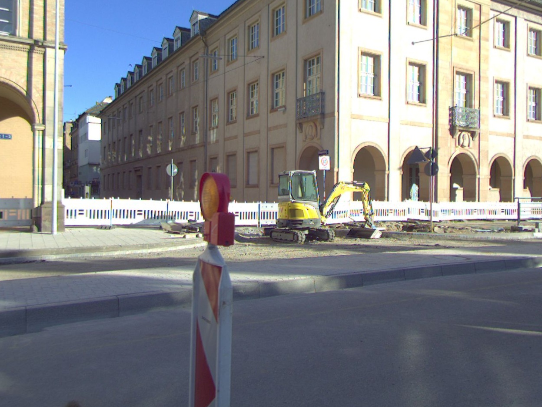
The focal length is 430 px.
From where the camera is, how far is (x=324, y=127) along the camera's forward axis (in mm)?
20872

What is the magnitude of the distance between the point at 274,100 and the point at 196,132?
9988 mm

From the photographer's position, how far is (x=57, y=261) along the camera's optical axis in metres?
9.34

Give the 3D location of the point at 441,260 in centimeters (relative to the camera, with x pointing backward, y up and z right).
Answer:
(-854, -103, 327)

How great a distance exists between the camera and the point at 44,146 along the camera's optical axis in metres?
13.5

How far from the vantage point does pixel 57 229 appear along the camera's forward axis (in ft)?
43.7

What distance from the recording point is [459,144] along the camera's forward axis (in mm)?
25161

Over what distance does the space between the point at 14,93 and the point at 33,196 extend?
4.69 m

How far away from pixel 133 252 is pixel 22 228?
200 inches

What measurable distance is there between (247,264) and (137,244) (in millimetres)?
5039

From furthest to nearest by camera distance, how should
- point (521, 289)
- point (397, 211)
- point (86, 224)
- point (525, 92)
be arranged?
point (525, 92) → point (397, 211) → point (86, 224) → point (521, 289)

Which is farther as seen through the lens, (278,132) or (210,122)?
(210,122)

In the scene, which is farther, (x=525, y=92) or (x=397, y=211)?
(x=525, y=92)

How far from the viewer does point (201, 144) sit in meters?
32.2

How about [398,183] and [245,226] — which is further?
[398,183]

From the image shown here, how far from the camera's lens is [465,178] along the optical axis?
26270mm

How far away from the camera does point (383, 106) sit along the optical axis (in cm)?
2205

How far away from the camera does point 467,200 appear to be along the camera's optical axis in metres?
25.3

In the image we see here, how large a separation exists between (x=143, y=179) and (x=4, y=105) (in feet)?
97.5

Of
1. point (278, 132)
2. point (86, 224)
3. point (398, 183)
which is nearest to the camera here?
point (86, 224)

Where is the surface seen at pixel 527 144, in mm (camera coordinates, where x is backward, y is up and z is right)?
(-28849, 3704, 16458)

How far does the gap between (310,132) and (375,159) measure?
3742 mm

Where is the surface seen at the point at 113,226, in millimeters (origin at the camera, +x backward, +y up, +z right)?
(-15188, -794, -5747)
